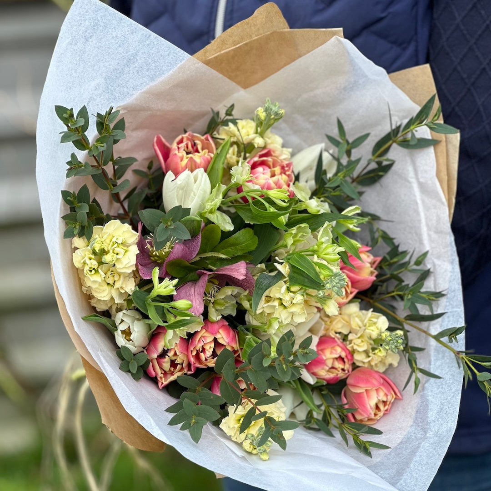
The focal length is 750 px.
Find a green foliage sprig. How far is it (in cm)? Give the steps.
Location: (232, 393)
Edge pixels: (170, 423), (316, 353)
Size in the image = √((316 - 170)² + (423 - 353)²) = 162 px
Actual size ≈ 14.0 cm
Distance = focal length · actual size / size in the image = 750 · 14.0 / 162 = 64.8 cm
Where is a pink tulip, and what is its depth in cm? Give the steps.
Location: (184, 152)
Edge pixels: (157, 154), (216, 150)
Size in the image = √((216 - 157)² + (154 - 150)²) = 59 px
Actual size ≈ 5.6 cm
Distance = focal length · actual size / size in the image = 750 · 5.6 / 59 = 71.2 cm
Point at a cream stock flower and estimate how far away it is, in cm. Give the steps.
Location: (107, 265)
Edge pixels: (106, 309), (109, 222)
Size in the image = √((109 - 106)² + (309 - 222)²) = 87 px
Actual size ≈ 7.5 cm
Distance = focal length · actual size / size in the image = 750 · 7.5 / 87 = 64.7 cm
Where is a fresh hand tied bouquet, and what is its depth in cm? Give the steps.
Location: (250, 273)
Edge pixels: (55, 108), (415, 388)
Size in the image = √((415 - 55)² + (388 - 108)²) = 456 px
Actual size ≈ 40.4 cm
Distance = focal length · actual size / size in the image = 750 · 40.4 / 456 = 66.4 cm
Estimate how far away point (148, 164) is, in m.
0.73
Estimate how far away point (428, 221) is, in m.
0.77
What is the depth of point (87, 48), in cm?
66.9
